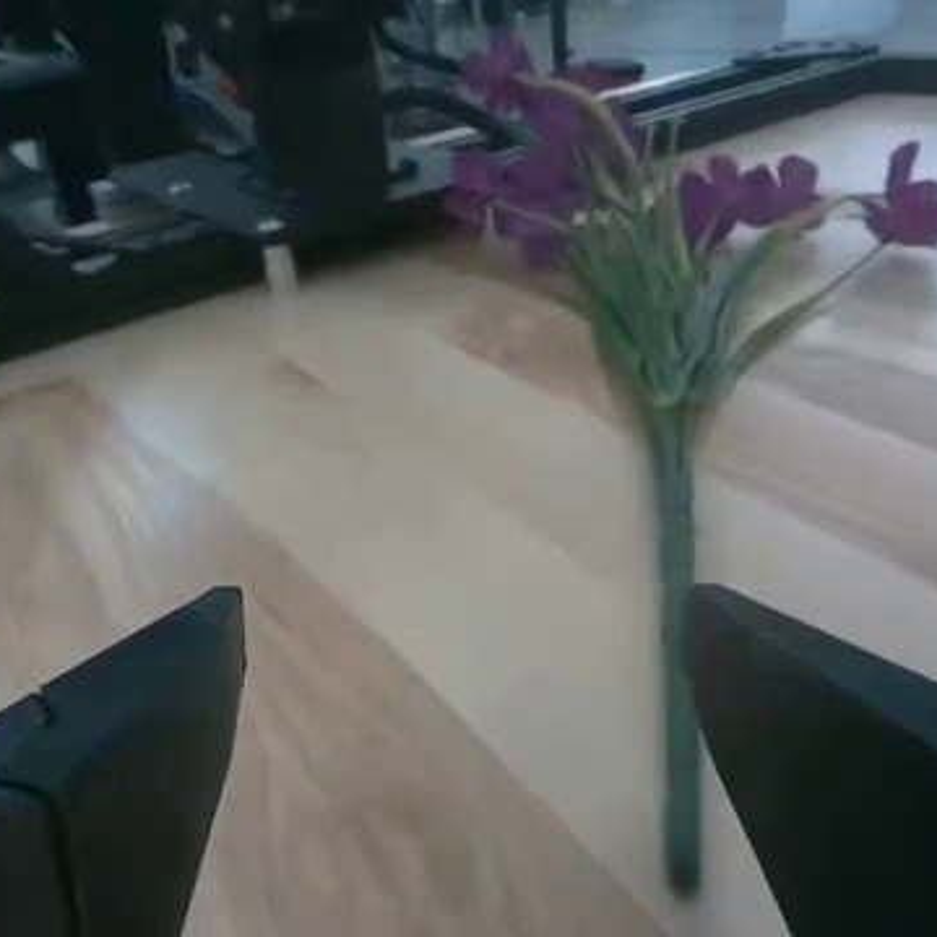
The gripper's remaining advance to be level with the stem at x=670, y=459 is 93 mm.
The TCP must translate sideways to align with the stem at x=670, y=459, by 57 mm right.
